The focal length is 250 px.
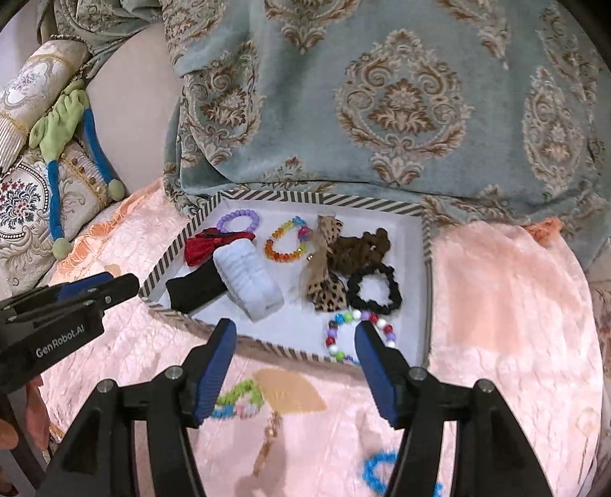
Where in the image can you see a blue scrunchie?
[373,479]

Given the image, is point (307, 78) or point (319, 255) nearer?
point (319, 255)

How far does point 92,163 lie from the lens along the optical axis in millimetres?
567

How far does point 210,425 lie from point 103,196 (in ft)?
2.628

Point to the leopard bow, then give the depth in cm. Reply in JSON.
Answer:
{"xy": [325, 291], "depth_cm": 26.1}

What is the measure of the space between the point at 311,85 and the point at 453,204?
28.4 cm

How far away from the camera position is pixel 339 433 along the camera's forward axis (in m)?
0.161

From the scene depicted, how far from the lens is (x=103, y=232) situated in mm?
441

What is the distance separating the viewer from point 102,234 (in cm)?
43.4

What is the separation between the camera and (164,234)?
404 millimetres

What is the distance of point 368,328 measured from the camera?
104 mm

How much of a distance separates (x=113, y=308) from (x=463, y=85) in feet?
2.009

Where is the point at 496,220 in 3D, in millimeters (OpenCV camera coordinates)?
(280, -45, 281)

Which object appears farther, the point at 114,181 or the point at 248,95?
the point at 114,181

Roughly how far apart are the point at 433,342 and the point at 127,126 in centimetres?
83.3

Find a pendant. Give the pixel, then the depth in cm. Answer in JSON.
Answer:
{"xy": [268, 441], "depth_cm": 16.0}

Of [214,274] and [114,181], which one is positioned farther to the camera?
[114,181]

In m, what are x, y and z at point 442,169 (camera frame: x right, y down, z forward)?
(0.208, -0.120, 0.320)

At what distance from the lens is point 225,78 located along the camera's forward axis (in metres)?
0.351

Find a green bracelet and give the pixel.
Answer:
(240, 399)

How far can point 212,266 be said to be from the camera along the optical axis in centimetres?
28.6
